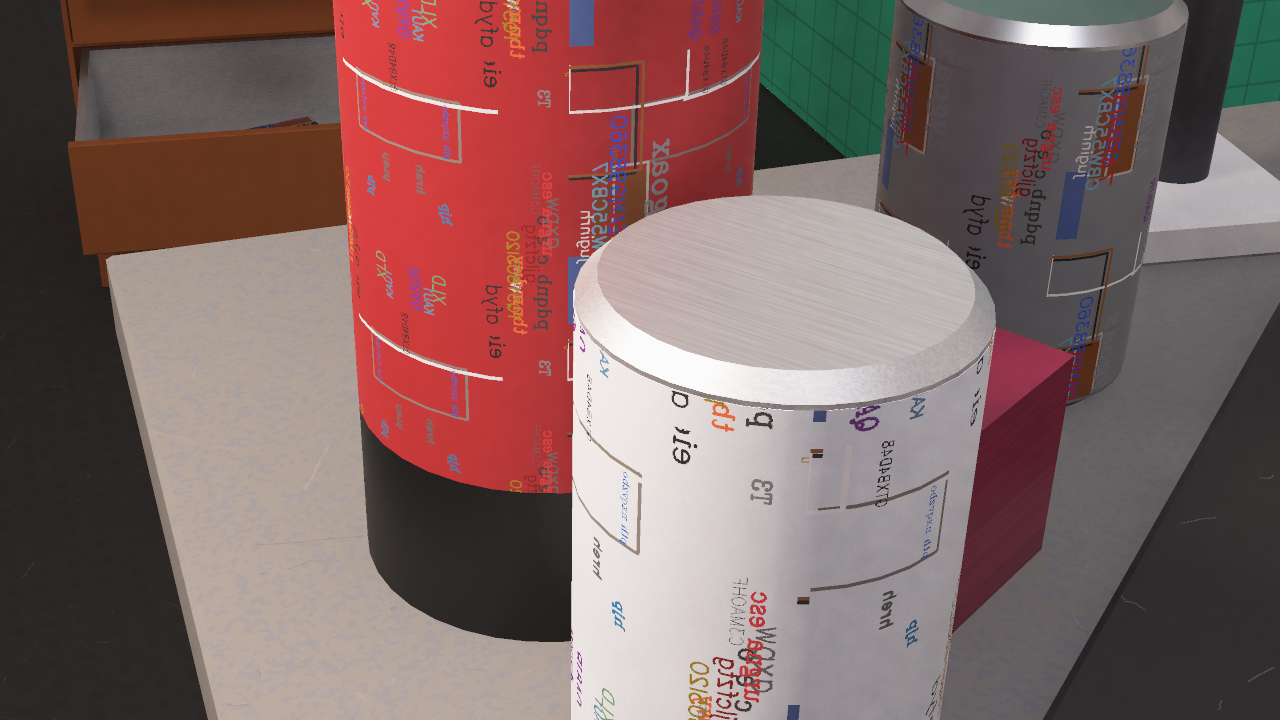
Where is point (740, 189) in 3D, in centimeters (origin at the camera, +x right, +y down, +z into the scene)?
(2.1, -3.5, 36.6)

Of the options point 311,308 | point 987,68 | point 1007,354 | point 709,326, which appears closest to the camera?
point 709,326

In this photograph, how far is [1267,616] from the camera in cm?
38.8

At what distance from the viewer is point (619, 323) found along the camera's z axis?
29.5 centimetres

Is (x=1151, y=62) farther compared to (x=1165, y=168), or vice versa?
(x=1165, y=168)

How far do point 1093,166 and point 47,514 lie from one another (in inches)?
48.50

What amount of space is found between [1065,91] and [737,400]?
188 millimetres

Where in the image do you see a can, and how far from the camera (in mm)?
(771,463), 285 mm

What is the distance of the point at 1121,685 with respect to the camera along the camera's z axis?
14.44 inches

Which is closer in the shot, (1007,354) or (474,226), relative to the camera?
(474,226)

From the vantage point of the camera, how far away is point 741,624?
30.3 cm

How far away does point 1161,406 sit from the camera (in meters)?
0.49

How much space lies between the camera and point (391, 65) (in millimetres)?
336

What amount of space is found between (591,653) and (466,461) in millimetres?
61

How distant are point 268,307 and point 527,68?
0.22 meters

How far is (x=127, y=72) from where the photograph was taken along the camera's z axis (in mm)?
1871

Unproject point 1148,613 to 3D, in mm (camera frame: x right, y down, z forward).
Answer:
(111, 56, 388)

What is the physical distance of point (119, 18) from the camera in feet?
5.84
